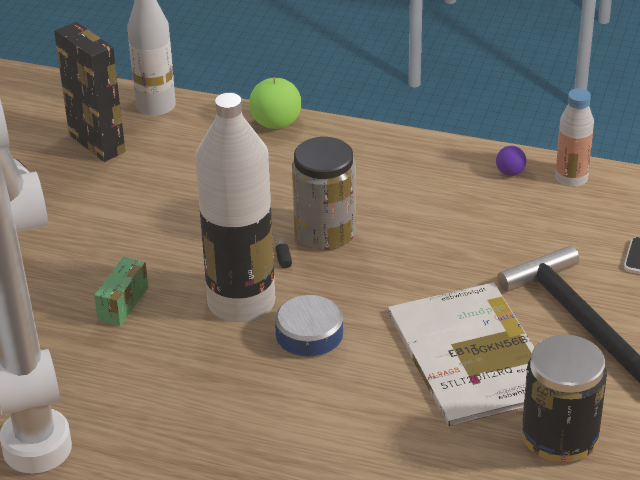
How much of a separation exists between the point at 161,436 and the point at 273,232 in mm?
399

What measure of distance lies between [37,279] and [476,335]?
1.912 feet

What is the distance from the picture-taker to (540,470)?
1873 mm

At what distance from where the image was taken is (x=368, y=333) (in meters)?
2.058

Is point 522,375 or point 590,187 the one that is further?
point 590,187

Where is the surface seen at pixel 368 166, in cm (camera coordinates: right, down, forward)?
(6.9, -10.5, 233.1)

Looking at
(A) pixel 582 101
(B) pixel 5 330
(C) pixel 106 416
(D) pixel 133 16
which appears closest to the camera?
(B) pixel 5 330

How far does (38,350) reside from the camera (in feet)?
5.980

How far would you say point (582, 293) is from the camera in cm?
210.9

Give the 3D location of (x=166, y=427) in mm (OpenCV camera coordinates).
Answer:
(-182, 222, 1937)

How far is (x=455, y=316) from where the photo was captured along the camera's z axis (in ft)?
6.775

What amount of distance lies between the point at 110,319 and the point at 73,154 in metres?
0.379

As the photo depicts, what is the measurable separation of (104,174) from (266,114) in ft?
0.816

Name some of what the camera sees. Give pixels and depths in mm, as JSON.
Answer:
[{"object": "bottle", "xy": [575, 140], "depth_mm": 2235}, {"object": "book", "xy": [467, 351], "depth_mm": 2015}]

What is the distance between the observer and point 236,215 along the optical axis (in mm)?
1970

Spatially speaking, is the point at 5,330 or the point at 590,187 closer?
the point at 5,330

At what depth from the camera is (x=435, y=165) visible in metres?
2.329

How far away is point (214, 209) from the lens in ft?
6.468
